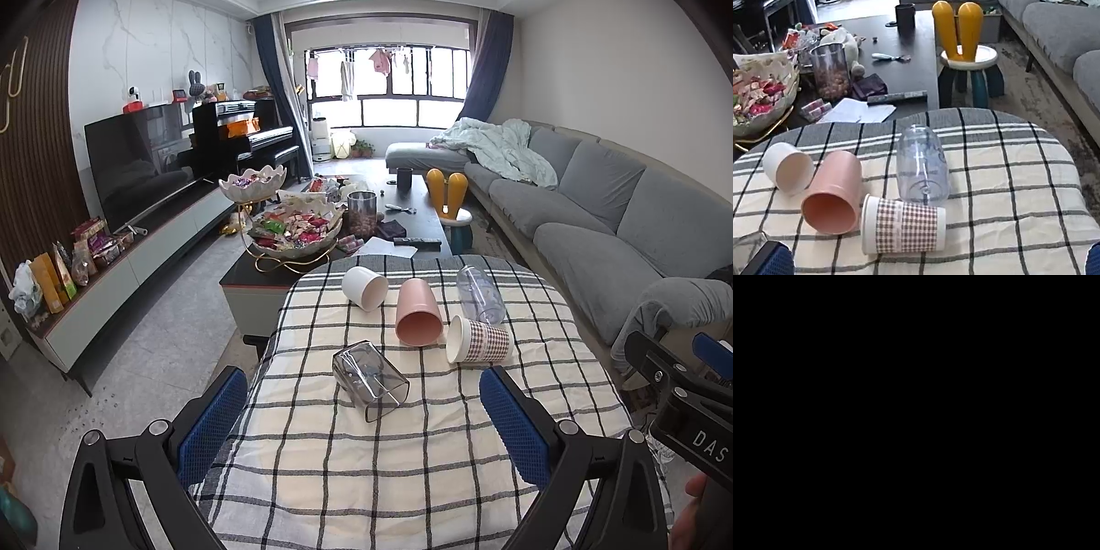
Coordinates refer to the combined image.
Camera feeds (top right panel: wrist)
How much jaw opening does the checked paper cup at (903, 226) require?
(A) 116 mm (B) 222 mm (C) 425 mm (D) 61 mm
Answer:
D
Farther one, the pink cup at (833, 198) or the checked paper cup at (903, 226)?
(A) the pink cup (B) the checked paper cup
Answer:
A
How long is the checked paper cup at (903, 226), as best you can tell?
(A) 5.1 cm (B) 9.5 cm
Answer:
B
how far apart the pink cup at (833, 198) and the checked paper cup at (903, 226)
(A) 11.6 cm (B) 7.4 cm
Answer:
A
